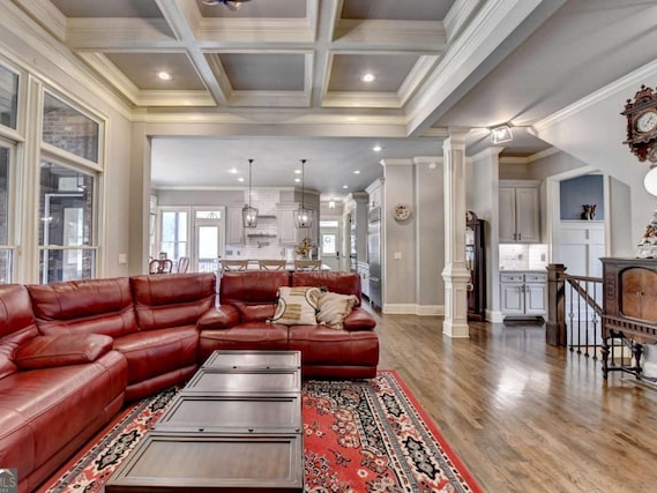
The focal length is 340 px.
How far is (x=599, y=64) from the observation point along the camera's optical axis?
10.9ft

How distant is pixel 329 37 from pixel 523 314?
17.0 ft

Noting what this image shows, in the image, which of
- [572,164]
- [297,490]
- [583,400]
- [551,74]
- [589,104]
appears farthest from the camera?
[572,164]

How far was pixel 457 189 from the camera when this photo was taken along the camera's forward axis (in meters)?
4.88

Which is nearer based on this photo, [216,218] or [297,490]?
[297,490]

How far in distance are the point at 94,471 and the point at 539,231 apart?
22.0ft

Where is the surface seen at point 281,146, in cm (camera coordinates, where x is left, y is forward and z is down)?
(81, 562, -168)

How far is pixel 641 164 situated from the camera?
3.59 metres

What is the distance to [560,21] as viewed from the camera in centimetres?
265

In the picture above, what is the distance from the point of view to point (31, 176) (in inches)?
112

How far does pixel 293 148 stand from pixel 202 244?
4.50 metres

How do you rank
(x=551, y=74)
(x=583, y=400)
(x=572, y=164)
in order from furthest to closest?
(x=572, y=164) > (x=551, y=74) > (x=583, y=400)

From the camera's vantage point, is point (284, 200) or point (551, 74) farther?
point (284, 200)

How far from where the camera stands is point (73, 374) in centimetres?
192

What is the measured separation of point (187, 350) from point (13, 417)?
143cm

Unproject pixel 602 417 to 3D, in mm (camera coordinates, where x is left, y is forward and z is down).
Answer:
(-1965, 2534, 1232)

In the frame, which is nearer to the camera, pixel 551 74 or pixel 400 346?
pixel 551 74

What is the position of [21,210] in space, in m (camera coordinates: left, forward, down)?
(2.64, 2.78, -0.31)

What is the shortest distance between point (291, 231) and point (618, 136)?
6516mm

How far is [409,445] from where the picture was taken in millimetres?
2103

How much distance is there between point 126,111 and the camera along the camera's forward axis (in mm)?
4366

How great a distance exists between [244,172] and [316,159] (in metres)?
1.95

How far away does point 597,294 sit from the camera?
6.08 metres
